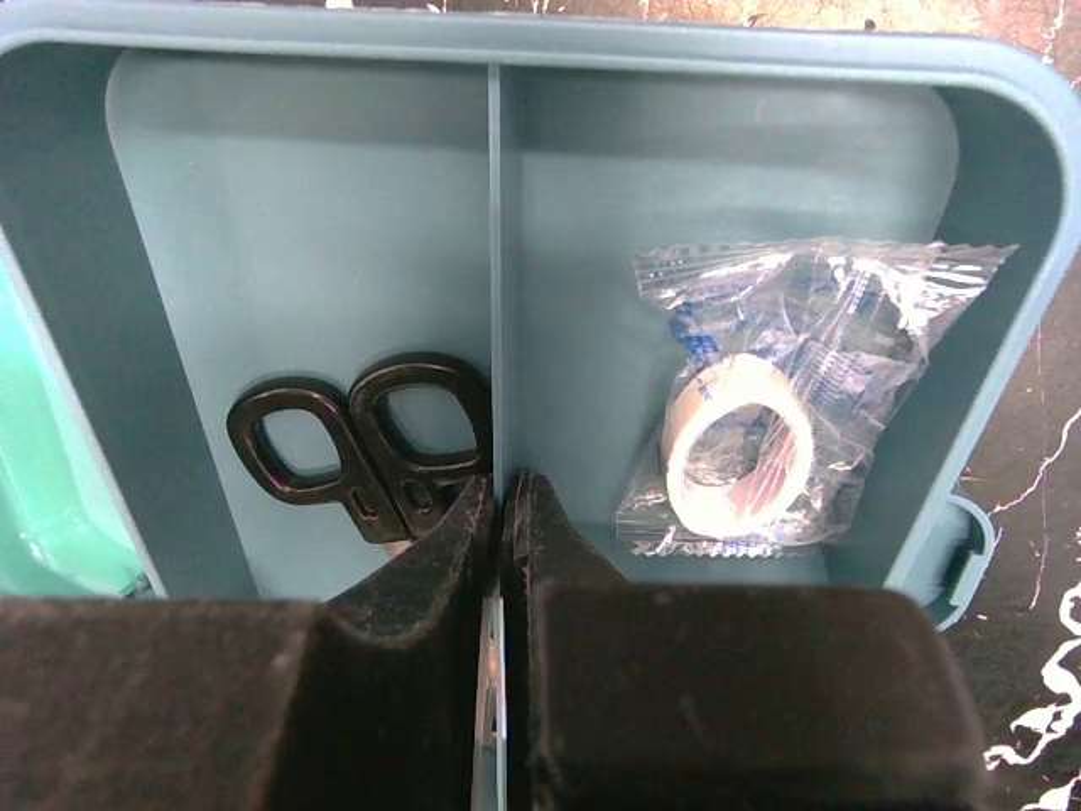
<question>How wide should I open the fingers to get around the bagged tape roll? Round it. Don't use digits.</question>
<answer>Three centimetres</answer>
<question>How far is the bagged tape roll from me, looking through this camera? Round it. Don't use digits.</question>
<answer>Fourteen centimetres</answer>
